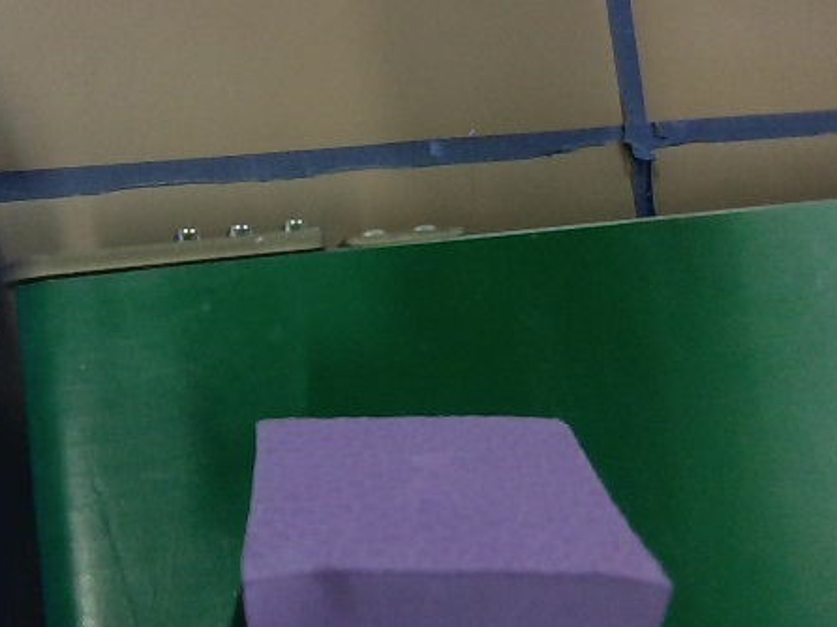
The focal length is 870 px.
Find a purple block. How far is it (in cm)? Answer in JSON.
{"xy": [455, 592], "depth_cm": 12.7}
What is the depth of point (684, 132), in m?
0.33
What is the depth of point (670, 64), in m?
0.33
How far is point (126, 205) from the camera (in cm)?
29.1
